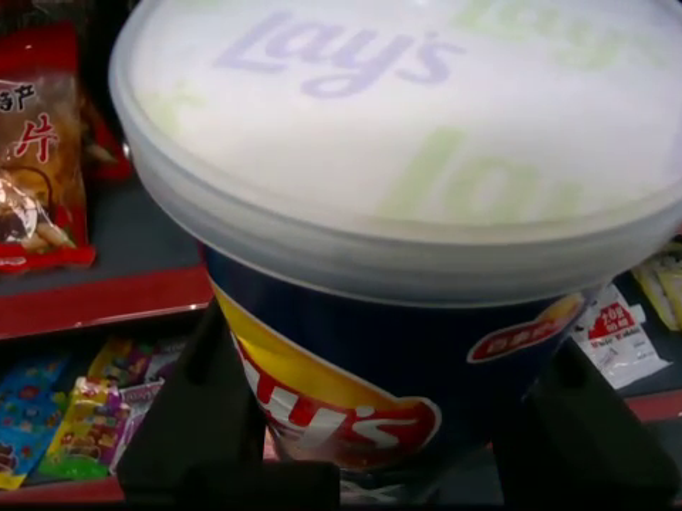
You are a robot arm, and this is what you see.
Prompt: Tell me the distance from the camera to the spot at pixel (x=68, y=449). (in centimeters)
Response: It's about 72.3 cm away.

Prompt: Is the spot at pixel (x=141, y=256) at a shallower depth than the spot at pixel (x=637, y=372)?
Response: yes

Prompt: How long would a straight line from the spot at pixel (x=637, y=372) to the spot at pixel (x=0, y=284) be, in centimeters?
Response: Somewhere around 84.0 cm.

Prompt: quick check: the spot at pixel (x=47, y=355) or the spot at pixel (x=164, y=273) closer to cam?
Response: The spot at pixel (x=164, y=273) is closer to the camera.

Prompt: Need depth of the spot at pixel (x=13, y=383) from the camera. (in centimeters)
Response: The depth is 82.2 cm.

Prompt: depth of the spot at pixel (x=0, y=284)
(in centimeters)
Response: I'd estimate 42.5 cm.

